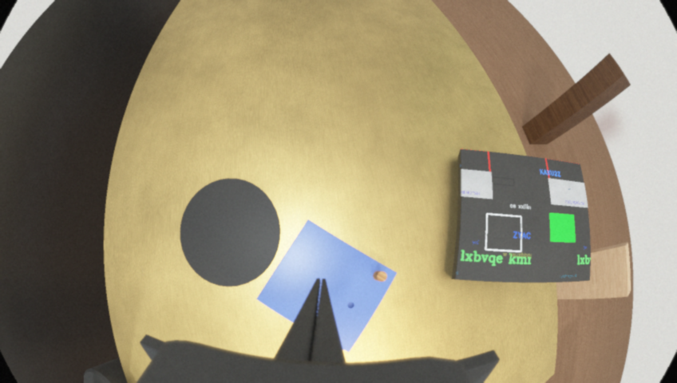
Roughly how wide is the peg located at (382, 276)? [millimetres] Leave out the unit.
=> 7
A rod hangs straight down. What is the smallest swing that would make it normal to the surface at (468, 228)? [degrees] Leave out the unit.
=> 24
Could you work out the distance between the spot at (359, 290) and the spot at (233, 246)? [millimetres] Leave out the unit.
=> 107
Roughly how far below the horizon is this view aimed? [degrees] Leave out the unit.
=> 71
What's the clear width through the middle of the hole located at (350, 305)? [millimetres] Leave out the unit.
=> 5
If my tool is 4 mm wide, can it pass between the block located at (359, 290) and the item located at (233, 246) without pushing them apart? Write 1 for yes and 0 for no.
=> 1
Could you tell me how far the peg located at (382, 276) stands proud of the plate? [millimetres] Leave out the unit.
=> 11
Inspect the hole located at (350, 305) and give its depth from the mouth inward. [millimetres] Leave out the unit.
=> 3
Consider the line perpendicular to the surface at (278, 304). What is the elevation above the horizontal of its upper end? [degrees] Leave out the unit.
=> 90
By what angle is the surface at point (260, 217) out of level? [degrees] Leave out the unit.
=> 0
